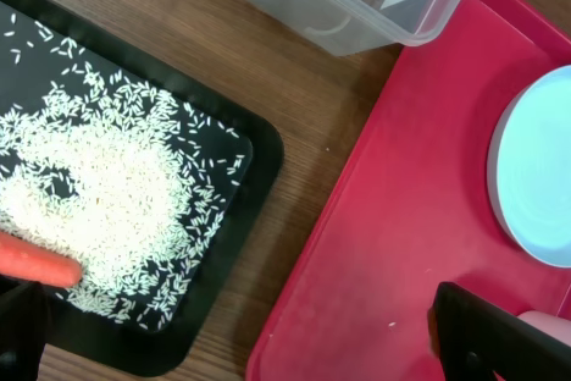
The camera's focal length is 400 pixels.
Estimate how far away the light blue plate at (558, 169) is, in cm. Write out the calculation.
Physical size ≈ 18.3 cm
Edges: (560, 68), (560, 266)
Size in pixels = 266 − 68 = 198 px
Distance from the camera = focal length × physical size ÷ size in pixels = 400 × 18.3 ÷ 198 = 37.0 cm
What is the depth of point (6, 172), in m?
0.26
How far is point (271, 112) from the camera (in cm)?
30.9
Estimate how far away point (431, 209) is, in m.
0.35
